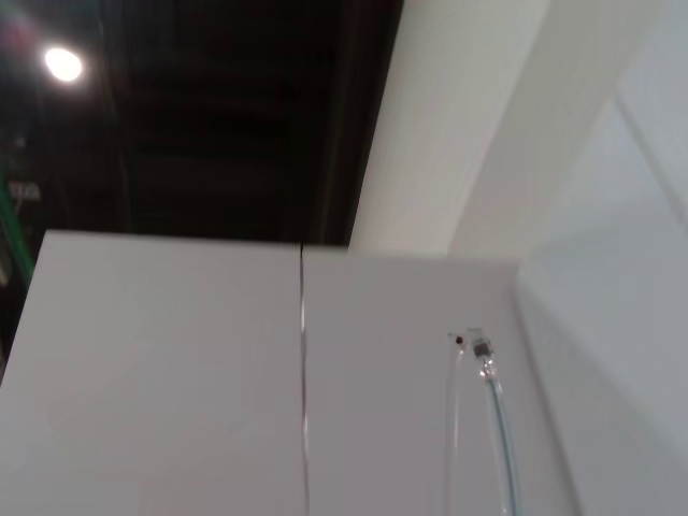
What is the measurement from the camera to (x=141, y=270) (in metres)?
1.02

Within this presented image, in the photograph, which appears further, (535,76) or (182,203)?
(182,203)

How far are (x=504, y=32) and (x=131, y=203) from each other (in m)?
3.13

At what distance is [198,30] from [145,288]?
9.462 ft

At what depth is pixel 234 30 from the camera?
3548 mm

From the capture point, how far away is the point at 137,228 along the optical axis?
169.76 inches

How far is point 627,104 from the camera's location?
2.411 feet

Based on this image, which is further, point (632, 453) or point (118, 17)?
point (118, 17)

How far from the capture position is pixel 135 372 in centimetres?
91.2

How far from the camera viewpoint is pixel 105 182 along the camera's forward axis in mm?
4053

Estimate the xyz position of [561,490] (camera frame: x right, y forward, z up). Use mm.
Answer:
(271, 848, -298)

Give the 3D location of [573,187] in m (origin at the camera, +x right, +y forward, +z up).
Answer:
(0.288, 0.847, 0.093)

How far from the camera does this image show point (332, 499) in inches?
31.96

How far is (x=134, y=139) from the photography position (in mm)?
3896

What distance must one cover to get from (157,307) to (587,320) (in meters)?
0.61

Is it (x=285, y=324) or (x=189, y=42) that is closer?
(x=285, y=324)

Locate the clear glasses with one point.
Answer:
(493, 409)

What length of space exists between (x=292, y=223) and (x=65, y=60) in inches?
65.46
